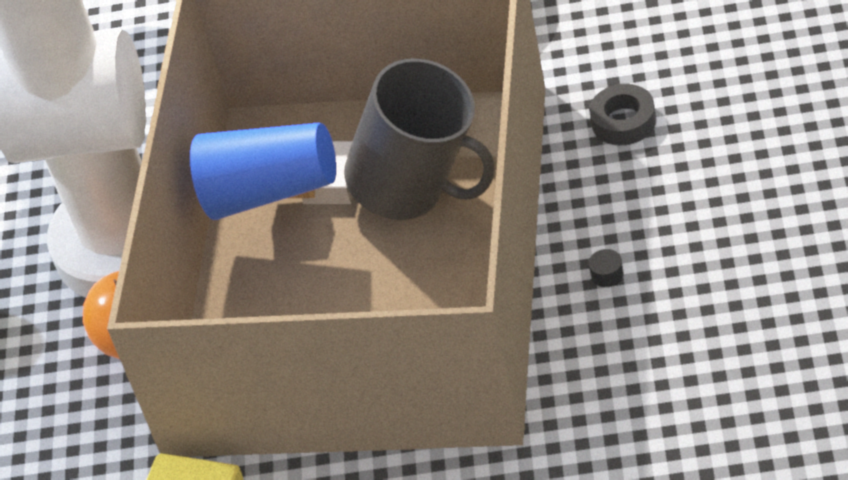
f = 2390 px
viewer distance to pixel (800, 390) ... 1.90 m.
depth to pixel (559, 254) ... 2.04 m.
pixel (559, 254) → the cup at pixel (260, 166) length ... 0.27 m.
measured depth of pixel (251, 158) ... 2.00 m.
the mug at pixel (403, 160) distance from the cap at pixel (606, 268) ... 0.19 m.
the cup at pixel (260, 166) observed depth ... 2.00 m.
